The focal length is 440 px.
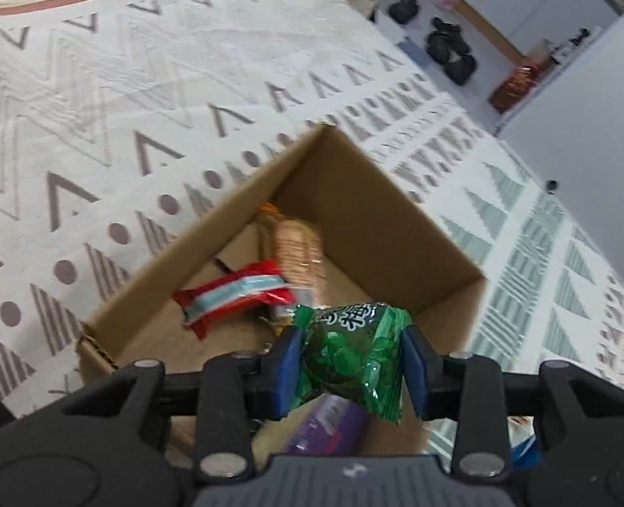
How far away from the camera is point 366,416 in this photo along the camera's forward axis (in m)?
0.243

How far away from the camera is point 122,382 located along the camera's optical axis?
88 mm

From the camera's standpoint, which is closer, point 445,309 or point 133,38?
point 445,309

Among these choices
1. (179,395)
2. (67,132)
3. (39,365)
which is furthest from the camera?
(67,132)

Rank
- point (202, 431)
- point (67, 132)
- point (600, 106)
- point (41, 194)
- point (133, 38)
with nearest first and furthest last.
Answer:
1. point (202, 431)
2. point (41, 194)
3. point (67, 132)
4. point (133, 38)
5. point (600, 106)

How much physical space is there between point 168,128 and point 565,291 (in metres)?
0.486

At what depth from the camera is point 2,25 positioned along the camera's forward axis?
0.294 metres

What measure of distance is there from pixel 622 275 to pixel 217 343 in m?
1.720

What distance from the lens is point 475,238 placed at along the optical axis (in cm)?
45.9

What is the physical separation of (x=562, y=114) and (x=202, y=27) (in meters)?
1.348

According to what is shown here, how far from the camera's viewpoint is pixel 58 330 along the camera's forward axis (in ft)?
0.741

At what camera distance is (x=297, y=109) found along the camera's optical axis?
423 mm

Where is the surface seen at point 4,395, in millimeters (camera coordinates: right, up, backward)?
(-173, -80, -192)

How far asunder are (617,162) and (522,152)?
0.369m

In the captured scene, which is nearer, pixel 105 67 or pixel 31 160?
pixel 31 160

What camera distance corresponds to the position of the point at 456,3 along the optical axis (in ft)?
6.981

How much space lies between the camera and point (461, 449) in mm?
64

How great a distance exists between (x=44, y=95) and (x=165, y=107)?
10.6 cm

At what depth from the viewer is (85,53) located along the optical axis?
33.1cm

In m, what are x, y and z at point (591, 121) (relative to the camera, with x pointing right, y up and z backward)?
(0.955, 0.448, -1.246)

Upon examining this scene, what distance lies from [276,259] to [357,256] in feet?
0.211

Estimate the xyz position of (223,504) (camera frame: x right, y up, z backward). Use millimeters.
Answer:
(-13, -35, -53)

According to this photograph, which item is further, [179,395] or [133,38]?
[133,38]
